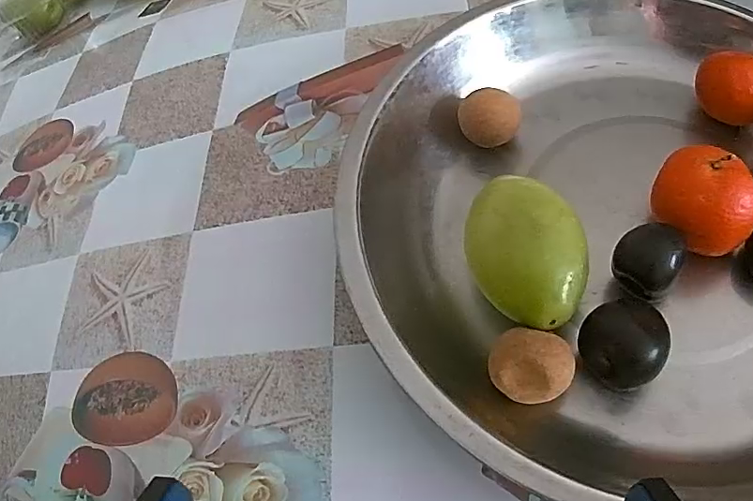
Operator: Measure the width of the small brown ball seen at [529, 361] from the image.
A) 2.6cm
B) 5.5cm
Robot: A
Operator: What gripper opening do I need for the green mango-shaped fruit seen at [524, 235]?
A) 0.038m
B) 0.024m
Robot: A
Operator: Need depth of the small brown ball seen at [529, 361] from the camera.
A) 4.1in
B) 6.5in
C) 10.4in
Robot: B
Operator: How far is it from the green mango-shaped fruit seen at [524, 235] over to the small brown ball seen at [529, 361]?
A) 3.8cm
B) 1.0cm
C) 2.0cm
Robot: A
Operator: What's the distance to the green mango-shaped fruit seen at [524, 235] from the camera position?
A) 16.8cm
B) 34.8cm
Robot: A
